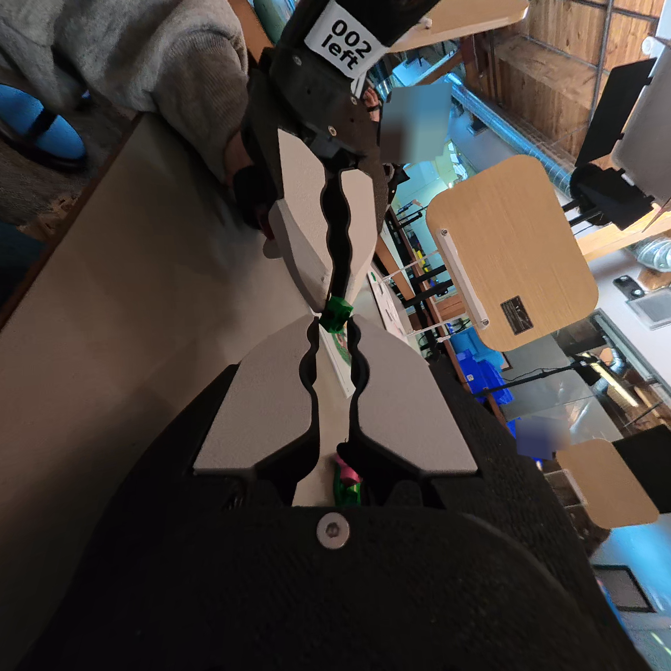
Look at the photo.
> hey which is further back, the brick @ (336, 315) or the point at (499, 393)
the point at (499, 393)
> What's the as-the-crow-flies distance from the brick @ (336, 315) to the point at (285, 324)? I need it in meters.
0.092 m
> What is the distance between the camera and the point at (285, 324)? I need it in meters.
0.221 m
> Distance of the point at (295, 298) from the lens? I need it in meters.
0.256 m
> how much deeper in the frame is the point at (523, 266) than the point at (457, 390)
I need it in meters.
0.463 m
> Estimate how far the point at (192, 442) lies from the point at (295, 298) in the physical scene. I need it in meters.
0.196 m
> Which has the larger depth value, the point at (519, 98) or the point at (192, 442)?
the point at (519, 98)
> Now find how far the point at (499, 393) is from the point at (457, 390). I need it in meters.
2.228 m
